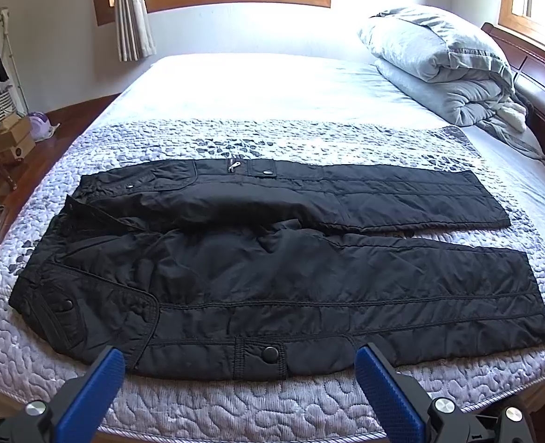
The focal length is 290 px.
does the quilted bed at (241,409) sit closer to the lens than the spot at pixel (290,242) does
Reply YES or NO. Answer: YES
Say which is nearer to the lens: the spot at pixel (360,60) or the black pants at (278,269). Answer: the black pants at (278,269)
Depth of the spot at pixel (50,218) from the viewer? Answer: approx. 18.0 inches
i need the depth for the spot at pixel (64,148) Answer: approx. 68.5 inches
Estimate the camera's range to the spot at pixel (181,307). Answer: approx. 12.9 inches
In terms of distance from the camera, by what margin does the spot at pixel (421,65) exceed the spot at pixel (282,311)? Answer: approx. 24.1 inches
